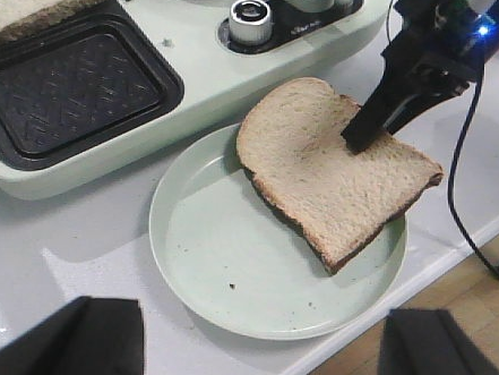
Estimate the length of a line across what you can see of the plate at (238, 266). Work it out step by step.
Physical span ~ 17.4 cm
Edge pixels: (157, 186), (370, 306)
Apparent span = sqrt((370 - 157)**2 + (306 - 186)**2) = 244 px
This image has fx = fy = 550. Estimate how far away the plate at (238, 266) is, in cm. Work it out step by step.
Depth = focal length * physical span / apparent span = 550 * 17.4 / 244 = 39.2 cm
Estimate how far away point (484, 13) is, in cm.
31.7
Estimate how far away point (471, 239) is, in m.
0.417
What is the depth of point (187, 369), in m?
0.356
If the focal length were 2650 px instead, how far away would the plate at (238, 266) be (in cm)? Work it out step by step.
Depth = focal length * physical span / apparent span = 2650 * 17.4 / 244 = 189.0 cm
